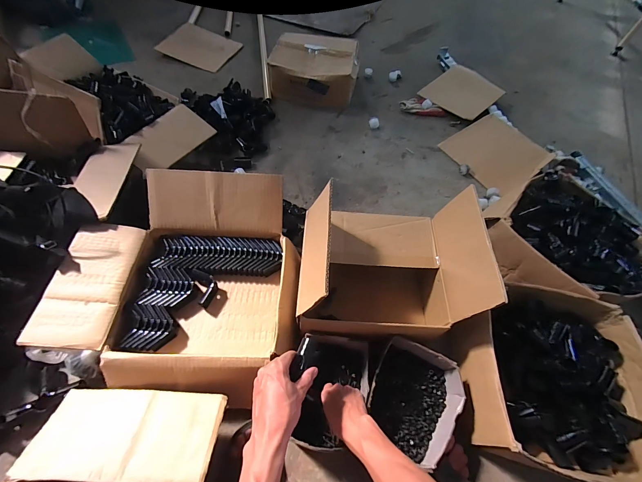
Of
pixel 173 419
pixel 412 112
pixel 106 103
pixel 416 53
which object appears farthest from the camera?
pixel 416 53

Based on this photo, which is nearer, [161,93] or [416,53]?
[161,93]

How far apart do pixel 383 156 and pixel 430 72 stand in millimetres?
564

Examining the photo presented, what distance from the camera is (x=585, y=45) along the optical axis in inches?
58.79

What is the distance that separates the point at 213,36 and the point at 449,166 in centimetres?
123.1

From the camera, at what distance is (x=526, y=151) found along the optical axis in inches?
39.66

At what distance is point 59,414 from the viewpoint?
0.511 m

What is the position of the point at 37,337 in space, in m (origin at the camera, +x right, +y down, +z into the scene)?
(-0.516, 0.175, 0.535)

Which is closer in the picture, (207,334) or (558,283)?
(207,334)

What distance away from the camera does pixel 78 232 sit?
2.080ft

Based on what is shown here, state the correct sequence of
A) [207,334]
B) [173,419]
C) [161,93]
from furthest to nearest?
[161,93]
[207,334]
[173,419]

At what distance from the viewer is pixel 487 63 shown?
135.9cm

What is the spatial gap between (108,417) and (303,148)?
879 millimetres

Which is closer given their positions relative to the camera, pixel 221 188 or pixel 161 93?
pixel 221 188

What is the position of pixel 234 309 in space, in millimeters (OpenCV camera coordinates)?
(-190, 152, 649)

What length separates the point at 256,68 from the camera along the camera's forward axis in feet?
4.136

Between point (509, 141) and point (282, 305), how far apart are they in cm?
99.3

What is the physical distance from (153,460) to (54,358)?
296mm

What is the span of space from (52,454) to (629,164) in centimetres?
172.1

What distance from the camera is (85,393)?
0.537 meters

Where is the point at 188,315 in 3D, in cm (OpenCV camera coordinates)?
(-28.3, 16.1, 63.1)

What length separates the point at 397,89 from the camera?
123.2 cm

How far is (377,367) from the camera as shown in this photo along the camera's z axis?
58.6 centimetres
